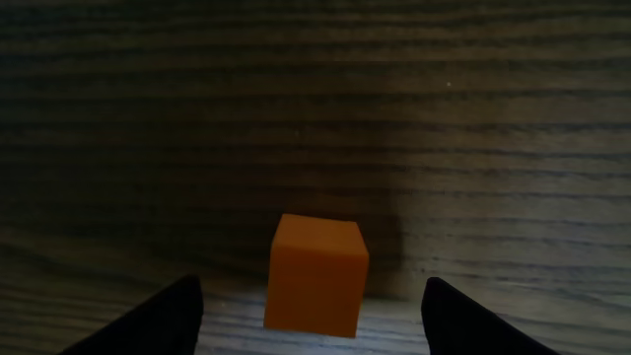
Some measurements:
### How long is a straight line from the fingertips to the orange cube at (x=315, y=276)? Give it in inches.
0.6

